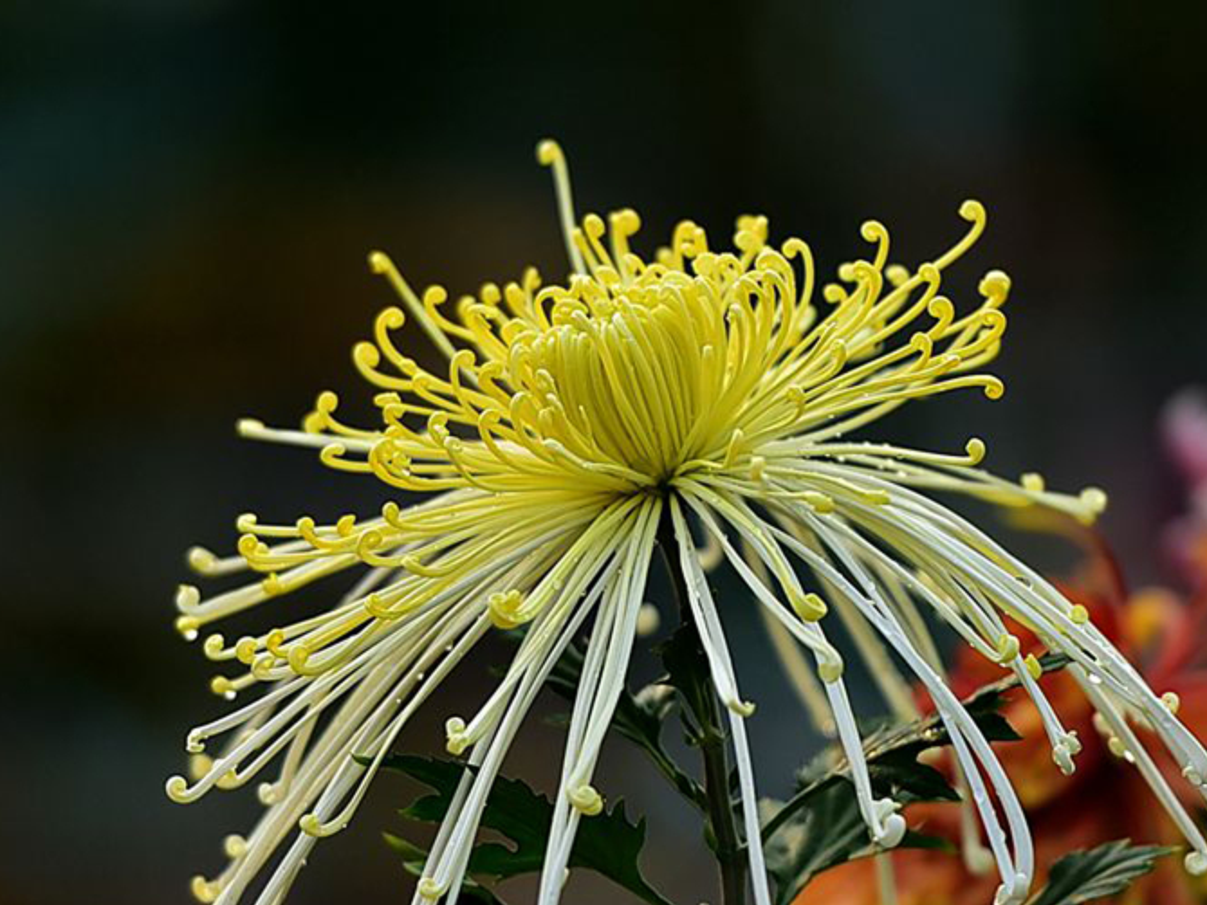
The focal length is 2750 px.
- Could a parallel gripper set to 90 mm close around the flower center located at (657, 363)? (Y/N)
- Y.
